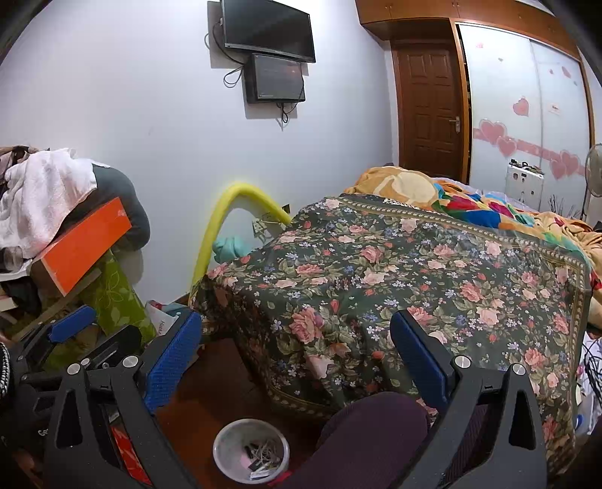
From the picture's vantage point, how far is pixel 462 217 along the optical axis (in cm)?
62.4

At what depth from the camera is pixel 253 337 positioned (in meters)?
0.460

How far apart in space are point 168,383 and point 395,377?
35.1cm

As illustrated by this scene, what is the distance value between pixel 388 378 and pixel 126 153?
111.0 centimetres

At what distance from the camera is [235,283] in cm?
48.0

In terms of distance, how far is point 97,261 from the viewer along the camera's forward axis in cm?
39.4

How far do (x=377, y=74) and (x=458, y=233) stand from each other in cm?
245.8

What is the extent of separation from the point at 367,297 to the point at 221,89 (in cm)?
114.1

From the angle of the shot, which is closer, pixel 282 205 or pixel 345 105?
pixel 282 205

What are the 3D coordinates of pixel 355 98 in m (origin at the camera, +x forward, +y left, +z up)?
(1.779, -0.578, 1.395)

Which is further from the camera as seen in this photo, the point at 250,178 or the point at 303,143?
the point at 303,143

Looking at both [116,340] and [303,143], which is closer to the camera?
[116,340]

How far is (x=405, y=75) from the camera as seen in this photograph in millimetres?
2037

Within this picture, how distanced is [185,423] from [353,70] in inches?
105.43

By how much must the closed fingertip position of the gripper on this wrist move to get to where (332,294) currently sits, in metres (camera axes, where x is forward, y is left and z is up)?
(0.312, -0.074, -0.053)

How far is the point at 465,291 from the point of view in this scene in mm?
391

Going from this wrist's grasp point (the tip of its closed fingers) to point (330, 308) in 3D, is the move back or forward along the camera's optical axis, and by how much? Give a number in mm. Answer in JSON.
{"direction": "forward", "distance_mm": 278}

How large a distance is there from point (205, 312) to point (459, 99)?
3.060 meters

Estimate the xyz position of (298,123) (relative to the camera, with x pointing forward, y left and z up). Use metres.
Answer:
(1.379, -0.030, 0.827)

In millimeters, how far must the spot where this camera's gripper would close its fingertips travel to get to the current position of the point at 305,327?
269

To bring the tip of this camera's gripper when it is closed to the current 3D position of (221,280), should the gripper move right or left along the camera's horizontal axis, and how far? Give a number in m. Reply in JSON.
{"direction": "left", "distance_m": 0.163}

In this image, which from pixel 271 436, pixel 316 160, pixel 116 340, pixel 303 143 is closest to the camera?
pixel 116 340

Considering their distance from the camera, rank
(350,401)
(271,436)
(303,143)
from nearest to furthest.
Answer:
(350,401) < (271,436) < (303,143)

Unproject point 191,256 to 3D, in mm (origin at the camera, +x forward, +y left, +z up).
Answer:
(1091, 515, -43)

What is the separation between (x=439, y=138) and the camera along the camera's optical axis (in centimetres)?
217.2

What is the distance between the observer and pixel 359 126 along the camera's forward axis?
6.374 ft

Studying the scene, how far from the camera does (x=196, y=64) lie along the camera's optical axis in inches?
30.50
